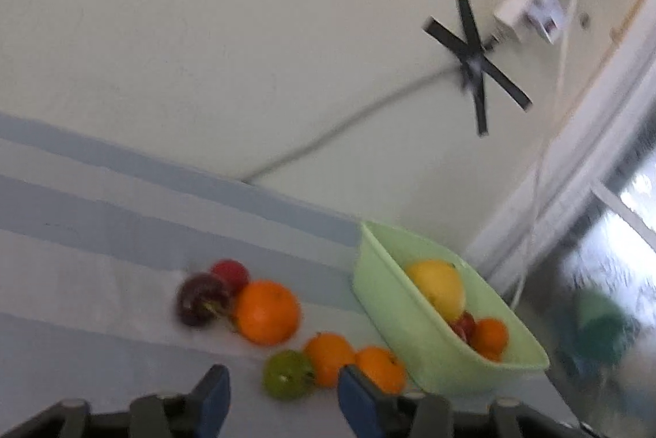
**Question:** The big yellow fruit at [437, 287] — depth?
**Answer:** 13.1 inches.

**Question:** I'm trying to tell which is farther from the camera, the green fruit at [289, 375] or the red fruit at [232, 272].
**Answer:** The red fruit.

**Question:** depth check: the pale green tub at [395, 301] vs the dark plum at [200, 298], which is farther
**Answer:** The pale green tub.

